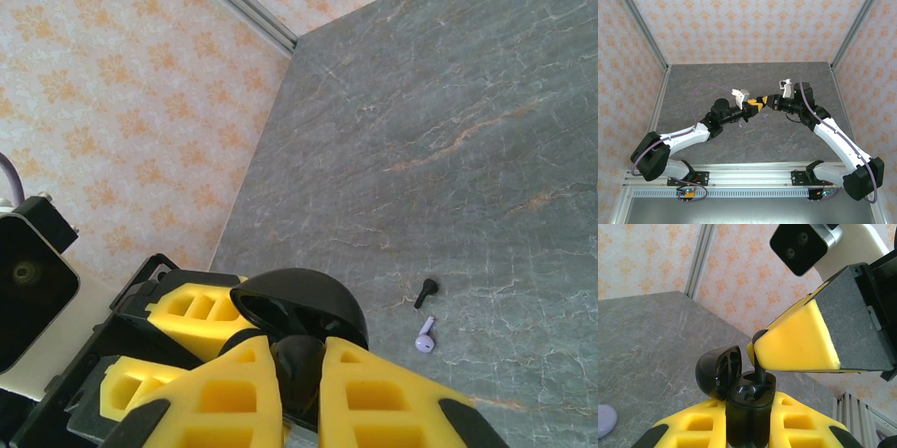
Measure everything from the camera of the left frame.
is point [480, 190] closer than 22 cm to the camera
no
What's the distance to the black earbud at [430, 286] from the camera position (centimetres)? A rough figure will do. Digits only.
35
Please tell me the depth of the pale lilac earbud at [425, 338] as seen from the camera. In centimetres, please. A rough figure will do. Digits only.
34
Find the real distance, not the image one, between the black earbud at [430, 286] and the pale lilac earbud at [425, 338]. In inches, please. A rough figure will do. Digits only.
2
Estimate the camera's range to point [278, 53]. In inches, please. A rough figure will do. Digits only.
33
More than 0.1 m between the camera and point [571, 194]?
yes
